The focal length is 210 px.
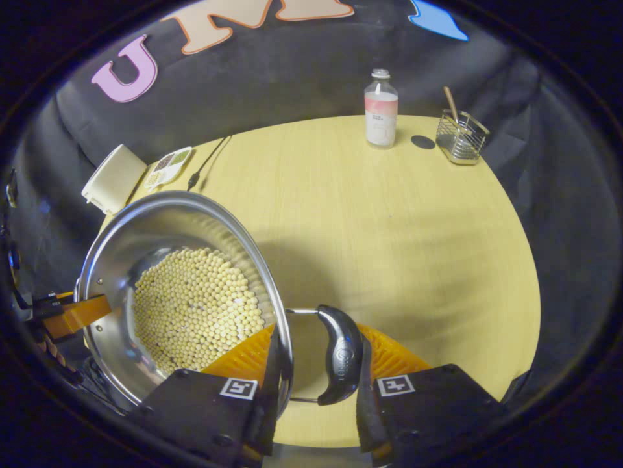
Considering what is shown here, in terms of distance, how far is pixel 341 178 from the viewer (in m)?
0.349

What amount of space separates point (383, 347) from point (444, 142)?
435 mm

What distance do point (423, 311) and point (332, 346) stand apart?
182 millimetres

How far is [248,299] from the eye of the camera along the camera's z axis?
0.579 feet

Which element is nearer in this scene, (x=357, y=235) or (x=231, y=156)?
(x=357, y=235)

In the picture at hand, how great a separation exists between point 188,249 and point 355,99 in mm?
500

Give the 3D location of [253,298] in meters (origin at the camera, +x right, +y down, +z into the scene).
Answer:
(-0.053, 0.066, 0.176)

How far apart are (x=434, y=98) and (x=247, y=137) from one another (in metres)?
0.504

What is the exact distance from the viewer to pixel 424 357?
0.190m

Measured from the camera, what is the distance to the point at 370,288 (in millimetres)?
251

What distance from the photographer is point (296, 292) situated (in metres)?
0.264

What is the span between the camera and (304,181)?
359 millimetres

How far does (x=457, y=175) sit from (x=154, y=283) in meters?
0.518

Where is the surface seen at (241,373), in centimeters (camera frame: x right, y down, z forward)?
(-3.3, 7.3, 7.2)

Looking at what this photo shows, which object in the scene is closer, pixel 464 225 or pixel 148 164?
pixel 464 225

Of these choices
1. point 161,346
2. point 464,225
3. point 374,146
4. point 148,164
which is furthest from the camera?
point 148,164

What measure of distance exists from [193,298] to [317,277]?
6.21 inches

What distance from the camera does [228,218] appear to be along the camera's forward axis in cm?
13.7

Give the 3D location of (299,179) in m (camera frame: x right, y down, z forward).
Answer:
(-0.021, -0.112, 0.364)

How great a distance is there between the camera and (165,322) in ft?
0.565

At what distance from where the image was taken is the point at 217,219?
0.145m

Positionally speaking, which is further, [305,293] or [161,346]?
[305,293]

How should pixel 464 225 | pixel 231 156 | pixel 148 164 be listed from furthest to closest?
pixel 148 164, pixel 231 156, pixel 464 225
